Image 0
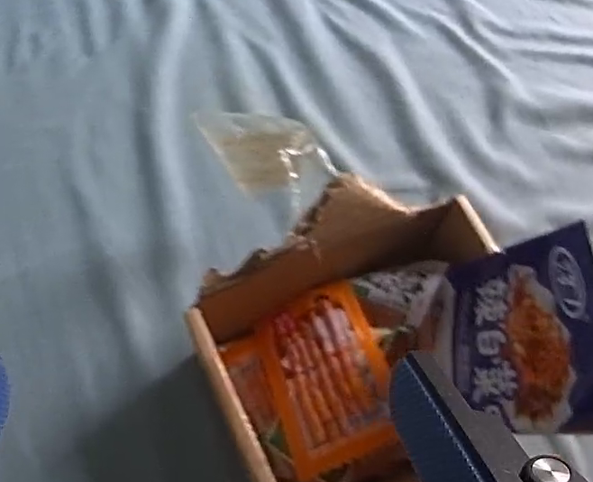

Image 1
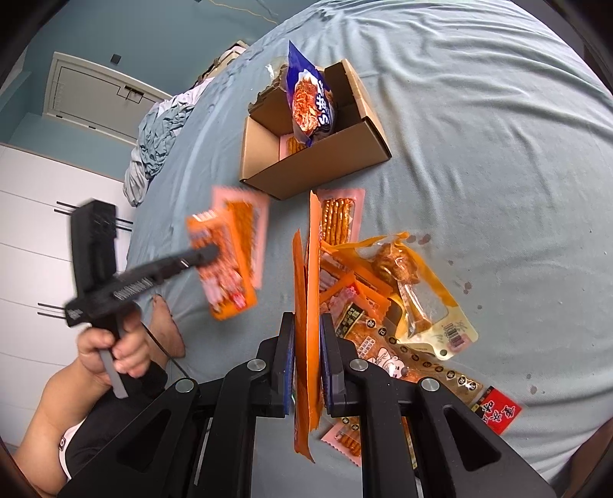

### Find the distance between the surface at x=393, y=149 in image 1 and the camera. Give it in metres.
Roughly 0.28 meters.

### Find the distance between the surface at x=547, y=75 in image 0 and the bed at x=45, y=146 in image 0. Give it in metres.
Roughly 0.46 meters.

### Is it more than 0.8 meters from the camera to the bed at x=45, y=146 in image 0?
No.

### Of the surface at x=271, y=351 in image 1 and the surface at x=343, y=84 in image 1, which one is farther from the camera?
The surface at x=343, y=84 in image 1.

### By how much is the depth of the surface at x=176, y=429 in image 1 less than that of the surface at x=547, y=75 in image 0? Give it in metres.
0.44 meters.

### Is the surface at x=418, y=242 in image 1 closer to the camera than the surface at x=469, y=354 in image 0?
Yes.

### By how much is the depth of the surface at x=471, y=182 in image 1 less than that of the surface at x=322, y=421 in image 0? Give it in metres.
0.08 meters.

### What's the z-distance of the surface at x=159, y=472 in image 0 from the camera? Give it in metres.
Roughly 0.32 meters.

